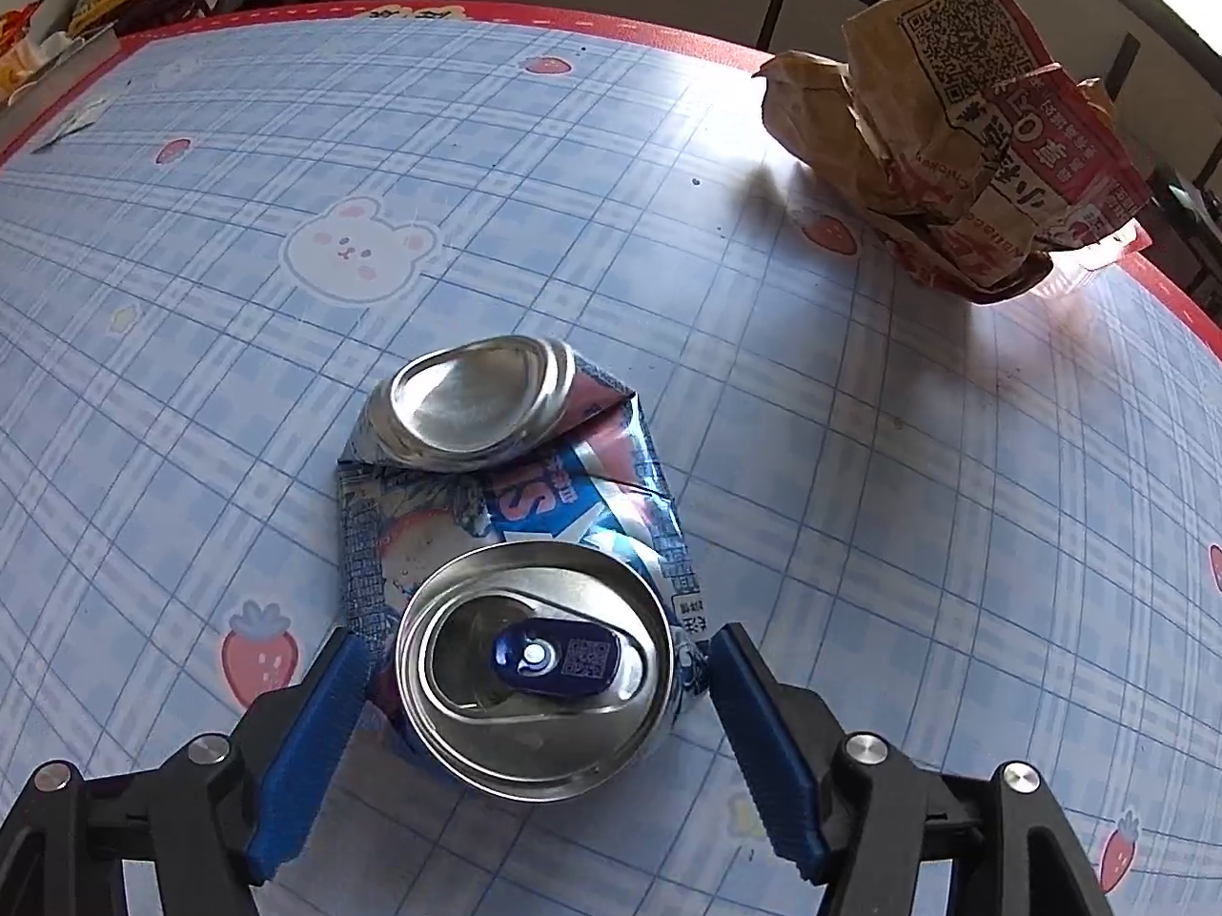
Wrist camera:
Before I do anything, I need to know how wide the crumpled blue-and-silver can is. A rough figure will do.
86mm.

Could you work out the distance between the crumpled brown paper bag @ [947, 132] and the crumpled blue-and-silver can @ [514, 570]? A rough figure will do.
173mm.

